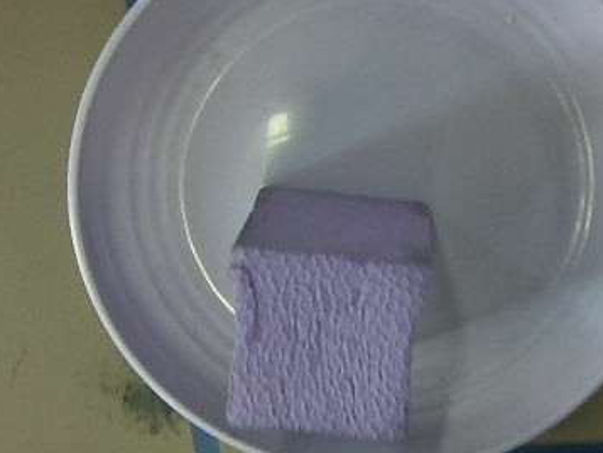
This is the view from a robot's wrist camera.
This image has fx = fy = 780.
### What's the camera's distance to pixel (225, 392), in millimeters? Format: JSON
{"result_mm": 294}

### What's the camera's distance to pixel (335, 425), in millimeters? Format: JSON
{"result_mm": 237}

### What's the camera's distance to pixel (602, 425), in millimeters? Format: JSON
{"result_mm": 300}

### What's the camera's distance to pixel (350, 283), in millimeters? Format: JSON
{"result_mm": 221}

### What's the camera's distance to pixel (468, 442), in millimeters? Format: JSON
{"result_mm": 284}

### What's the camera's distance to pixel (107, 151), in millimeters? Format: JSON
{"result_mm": 263}

